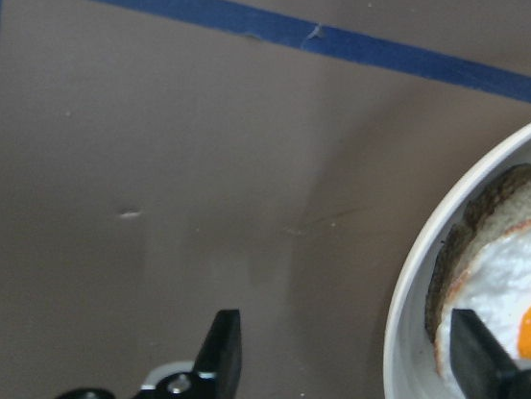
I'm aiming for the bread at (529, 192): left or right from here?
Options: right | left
right

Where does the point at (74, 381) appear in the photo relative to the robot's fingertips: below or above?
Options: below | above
below

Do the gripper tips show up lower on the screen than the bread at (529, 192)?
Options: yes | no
yes

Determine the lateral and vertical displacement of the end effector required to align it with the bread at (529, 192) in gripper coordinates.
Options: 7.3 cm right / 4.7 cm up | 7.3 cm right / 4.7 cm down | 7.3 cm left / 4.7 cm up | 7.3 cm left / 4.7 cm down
7.3 cm right / 4.7 cm up

